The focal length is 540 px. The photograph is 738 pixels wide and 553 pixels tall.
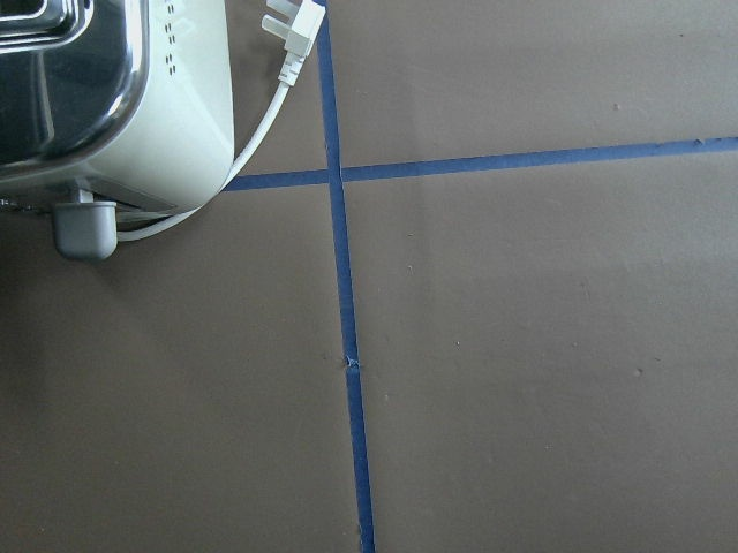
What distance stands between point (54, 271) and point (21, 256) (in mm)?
25

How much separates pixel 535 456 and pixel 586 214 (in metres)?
0.176

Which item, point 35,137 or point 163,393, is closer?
point 35,137

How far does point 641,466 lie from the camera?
0.383 metres

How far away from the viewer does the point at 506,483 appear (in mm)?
380

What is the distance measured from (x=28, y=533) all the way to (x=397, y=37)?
0.431m

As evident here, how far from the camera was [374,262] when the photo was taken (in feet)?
1.238

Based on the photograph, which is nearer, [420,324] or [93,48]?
[93,48]

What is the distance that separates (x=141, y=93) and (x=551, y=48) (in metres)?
0.294

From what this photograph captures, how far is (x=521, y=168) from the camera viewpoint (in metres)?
0.380

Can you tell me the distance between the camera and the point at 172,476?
0.372 meters

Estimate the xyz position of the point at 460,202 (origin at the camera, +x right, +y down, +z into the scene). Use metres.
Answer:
(0.064, -0.055, 0.379)

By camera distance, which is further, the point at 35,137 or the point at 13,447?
the point at 13,447

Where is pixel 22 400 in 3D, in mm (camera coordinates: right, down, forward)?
(-239, 83, 368)

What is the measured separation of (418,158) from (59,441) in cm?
31.8

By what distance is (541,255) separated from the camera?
1.251 ft

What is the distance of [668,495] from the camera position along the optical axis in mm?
384

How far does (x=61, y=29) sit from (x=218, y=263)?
19.9 centimetres

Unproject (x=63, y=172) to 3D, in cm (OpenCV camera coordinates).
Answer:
(-11.9, -4.2, 20.8)

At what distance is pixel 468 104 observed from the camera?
379 mm

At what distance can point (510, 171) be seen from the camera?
380 millimetres
